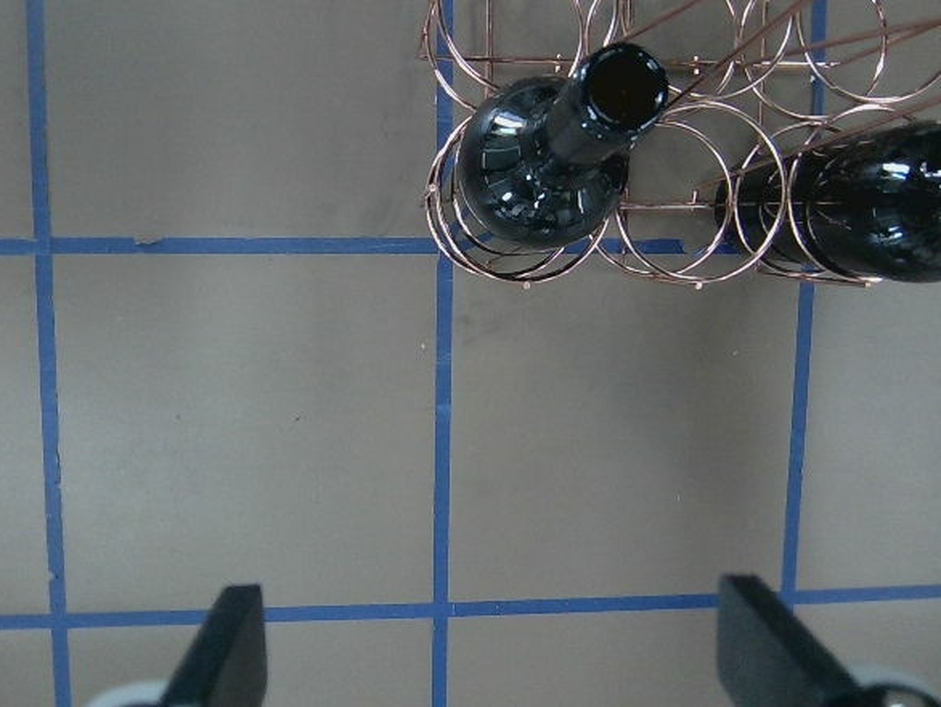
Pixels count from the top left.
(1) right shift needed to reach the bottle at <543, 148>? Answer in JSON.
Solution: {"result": true}
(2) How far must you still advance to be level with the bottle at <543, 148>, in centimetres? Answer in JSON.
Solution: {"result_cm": 11.9}
